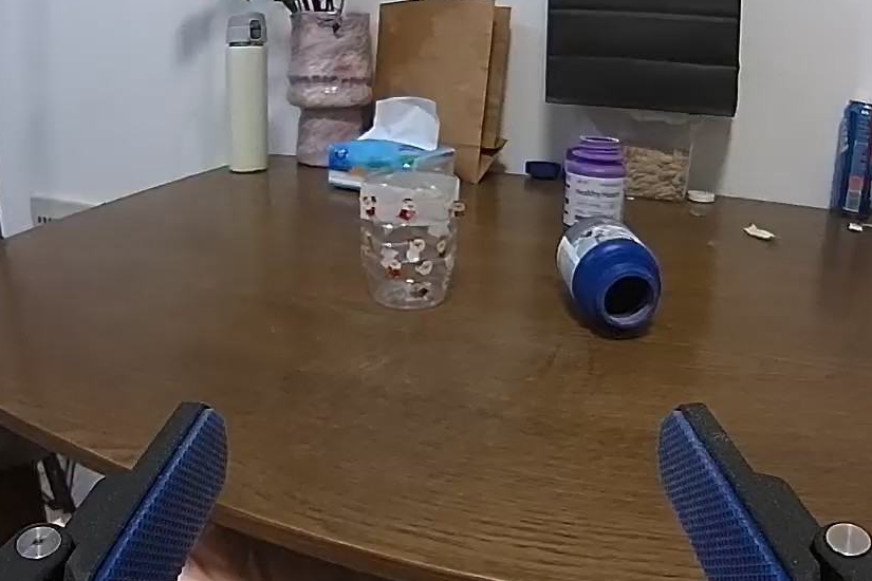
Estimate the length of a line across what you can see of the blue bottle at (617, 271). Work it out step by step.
Real span ≈ 6.1 cm
Edge pixels: (571, 295), (652, 254)
Span in pixels = √((652 − 571)² + (295 − 254)²) = 91 px
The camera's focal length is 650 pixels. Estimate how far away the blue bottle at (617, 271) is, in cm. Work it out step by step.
Depth = focal length × real span ÷ span in pixels = 650 × 6.1 ÷ 91 = 43.6 cm
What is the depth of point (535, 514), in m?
0.25
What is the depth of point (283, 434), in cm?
30.5
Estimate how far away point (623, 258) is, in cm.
41.6
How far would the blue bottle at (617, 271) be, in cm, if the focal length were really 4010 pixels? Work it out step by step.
Depth = focal length × real span ÷ span in pixels = 4010 × 6.1 ÷ 91 = 268.8 cm
